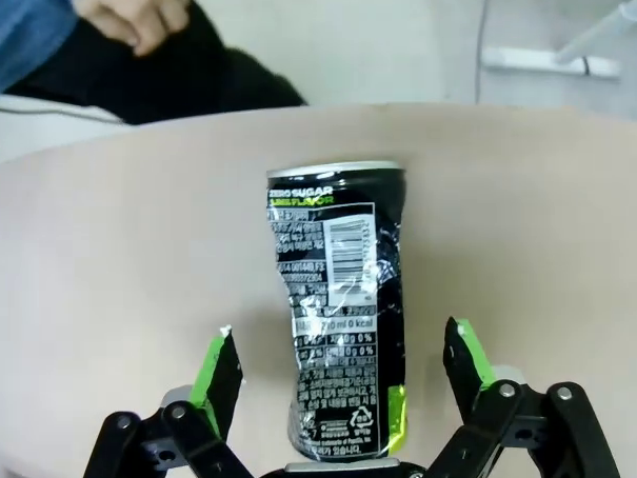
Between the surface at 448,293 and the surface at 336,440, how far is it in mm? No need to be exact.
65
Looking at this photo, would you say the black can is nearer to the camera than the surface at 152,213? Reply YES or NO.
YES
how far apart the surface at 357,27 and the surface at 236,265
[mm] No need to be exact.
903
